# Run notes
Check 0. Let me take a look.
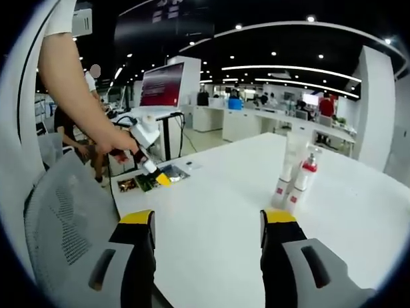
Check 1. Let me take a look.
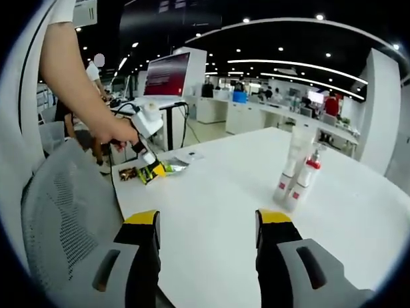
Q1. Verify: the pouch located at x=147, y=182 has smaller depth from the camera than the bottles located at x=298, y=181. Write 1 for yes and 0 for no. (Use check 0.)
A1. 0

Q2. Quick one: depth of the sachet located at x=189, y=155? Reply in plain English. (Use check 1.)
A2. Estimated at 536 mm.

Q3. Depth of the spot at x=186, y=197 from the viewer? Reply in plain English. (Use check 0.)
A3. Looks like 366 mm.

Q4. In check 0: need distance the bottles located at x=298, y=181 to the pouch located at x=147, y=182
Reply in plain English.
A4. Around 409 mm, point to point.

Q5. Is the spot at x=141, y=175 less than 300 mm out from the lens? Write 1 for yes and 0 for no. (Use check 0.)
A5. 0

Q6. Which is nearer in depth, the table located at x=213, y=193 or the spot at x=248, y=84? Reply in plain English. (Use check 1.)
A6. The table located at x=213, y=193 is closer.

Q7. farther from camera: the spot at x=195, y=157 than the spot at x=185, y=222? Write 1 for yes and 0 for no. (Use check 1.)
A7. 1

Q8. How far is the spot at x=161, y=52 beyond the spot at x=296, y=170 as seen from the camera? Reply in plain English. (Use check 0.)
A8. The spot at x=161, y=52 sits 3310 mm further back.

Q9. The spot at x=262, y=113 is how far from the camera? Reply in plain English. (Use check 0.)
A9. About 2907 mm.

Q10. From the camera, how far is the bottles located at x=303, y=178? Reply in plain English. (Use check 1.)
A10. 248 mm.

